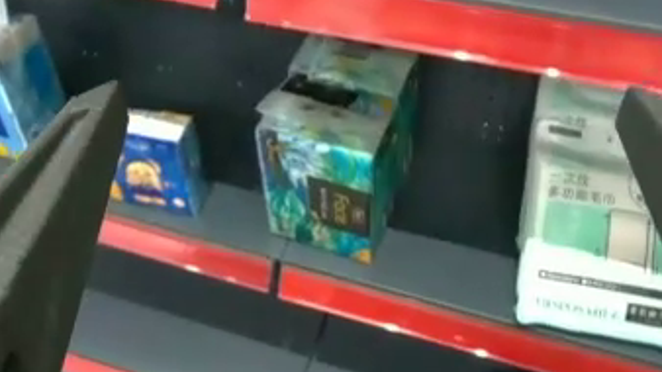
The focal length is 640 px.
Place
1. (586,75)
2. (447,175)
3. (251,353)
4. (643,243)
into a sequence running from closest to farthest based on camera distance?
(586,75) < (643,243) < (447,175) < (251,353)

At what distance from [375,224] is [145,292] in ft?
1.730

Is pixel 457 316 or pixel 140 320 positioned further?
pixel 140 320

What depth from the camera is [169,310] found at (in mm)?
1065

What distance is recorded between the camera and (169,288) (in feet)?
3.587

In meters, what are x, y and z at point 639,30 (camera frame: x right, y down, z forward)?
(0.207, -0.104, 0.423)

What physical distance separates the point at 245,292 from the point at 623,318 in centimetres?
60.8

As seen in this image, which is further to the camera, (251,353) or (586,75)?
(251,353)

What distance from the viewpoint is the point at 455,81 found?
80.7 cm

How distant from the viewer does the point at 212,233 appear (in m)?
0.772

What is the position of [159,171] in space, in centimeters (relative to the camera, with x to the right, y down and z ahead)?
(-19.5, -1.7, 73.2)

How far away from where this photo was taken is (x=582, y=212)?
0.704 meters

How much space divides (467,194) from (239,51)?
351 millimetres

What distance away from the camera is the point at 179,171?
0.728m

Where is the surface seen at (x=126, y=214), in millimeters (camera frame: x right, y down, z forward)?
(-246, 33, 779)

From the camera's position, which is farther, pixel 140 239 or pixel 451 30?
pixel 140 239

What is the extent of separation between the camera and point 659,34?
421 millimetres

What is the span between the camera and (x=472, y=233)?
0.793 m

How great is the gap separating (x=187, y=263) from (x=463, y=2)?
471mm

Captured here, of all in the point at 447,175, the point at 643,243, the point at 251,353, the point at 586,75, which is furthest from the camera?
the point at 251,353

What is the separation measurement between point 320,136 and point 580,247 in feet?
1.017

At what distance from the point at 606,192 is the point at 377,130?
0.882 feet

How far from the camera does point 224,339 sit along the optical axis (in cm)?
103.9
